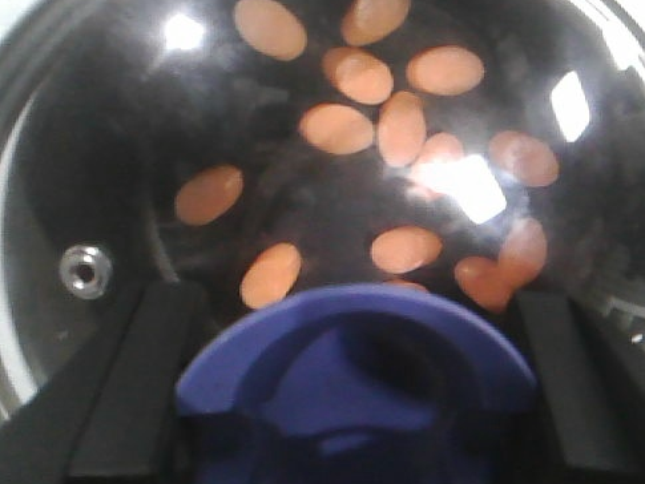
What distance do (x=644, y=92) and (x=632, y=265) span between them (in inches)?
1.93

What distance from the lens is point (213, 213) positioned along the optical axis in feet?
0.764

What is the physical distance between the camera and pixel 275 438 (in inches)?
3.96

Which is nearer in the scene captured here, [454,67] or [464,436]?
[464,436]

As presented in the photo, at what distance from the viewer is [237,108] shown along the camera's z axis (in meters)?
0.217

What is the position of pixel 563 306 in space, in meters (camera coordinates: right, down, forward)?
(0.038, 0.010, 0.104)

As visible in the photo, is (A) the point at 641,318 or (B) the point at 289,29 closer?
(A) the point at 641,318

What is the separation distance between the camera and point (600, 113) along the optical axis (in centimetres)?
18.3

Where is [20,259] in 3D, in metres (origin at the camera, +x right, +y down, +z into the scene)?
(-0.080, 0.004, 0.180)

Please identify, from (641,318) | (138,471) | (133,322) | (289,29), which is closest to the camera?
(138,471)

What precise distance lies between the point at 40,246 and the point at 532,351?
0.141 meters

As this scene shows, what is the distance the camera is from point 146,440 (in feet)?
0.259

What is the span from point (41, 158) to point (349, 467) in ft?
0.392

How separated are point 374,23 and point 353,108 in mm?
30

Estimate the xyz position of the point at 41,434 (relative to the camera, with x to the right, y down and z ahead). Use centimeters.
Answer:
(-3.1, 2.1, 7.7)

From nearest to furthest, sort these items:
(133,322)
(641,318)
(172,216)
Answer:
1. (133,322)
2. (641,318)
3. (172,216)

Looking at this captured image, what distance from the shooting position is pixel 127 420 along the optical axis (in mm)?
81

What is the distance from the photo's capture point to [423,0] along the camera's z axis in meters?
0.186

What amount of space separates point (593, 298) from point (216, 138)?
5.24 inches

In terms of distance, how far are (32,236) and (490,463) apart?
0.450ft

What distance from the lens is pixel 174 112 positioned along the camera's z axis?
21.0 cm

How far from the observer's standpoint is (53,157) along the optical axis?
0.583ft

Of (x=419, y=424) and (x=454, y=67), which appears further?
(x=454, y=67)
